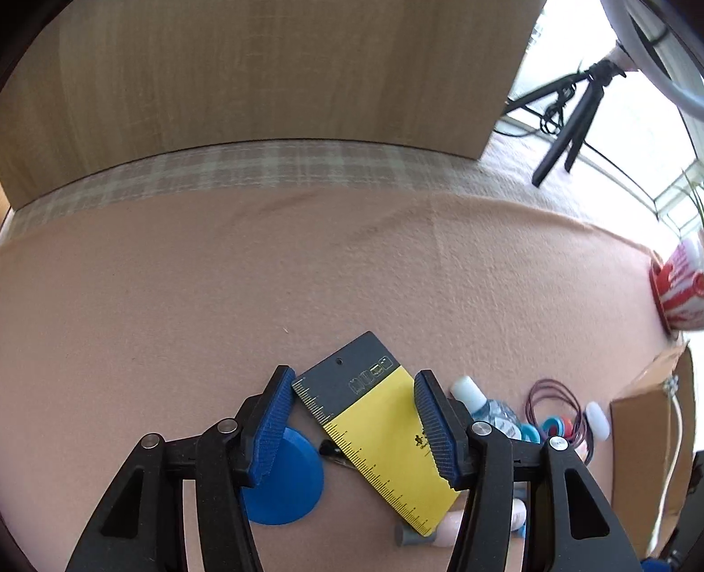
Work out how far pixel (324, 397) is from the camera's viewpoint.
In this image, the depth of pixel (324, 397) is roughly 10.4 centimetres.
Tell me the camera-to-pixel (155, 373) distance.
The camera sees pixel (155, 373) at a depth of 10.8 centimetres.
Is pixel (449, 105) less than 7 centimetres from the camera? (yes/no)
No.
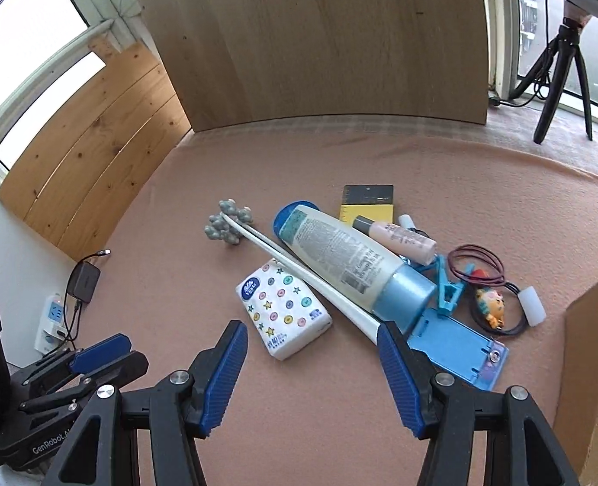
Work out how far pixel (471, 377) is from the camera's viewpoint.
In this image, the depth of pixel (471, 377) is roughly 14.4 centimetres.
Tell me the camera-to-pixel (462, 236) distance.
The camera sees pixel (462, 236) at a depth of 20.8 centimetres.
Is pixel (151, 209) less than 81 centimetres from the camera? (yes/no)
Yes.
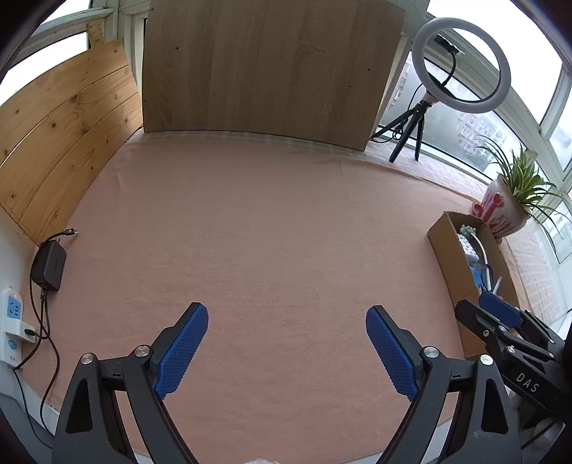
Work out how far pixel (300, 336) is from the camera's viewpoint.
In this image, the depth of pixel (300, 336) is roughly 23.1 centimetres.
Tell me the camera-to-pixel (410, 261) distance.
The camera sees pixel (410, 261) at a depth of 32.2 centimetres.
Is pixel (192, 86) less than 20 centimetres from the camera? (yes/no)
No.
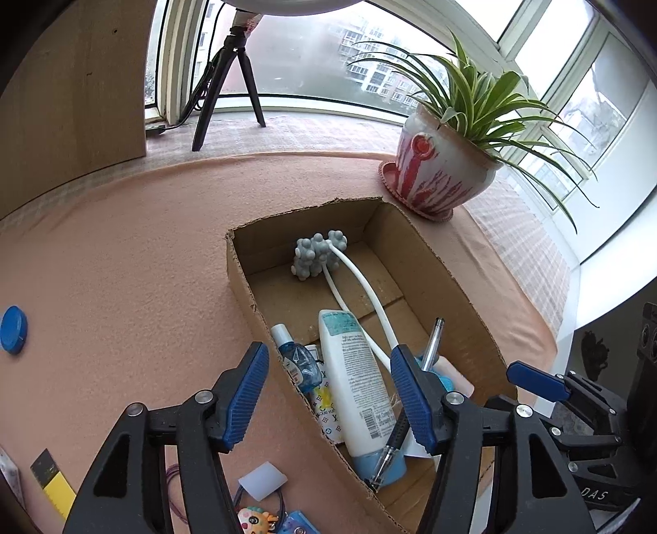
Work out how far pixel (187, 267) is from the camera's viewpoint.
In this image, the depth of pixel (187, 267) is roughly 20.8 centimetres.
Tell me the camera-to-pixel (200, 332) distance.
The camera sees pixel (200, 332) at a depth of 18.4 centimetres.
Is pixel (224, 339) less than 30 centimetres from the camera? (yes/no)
Yes.
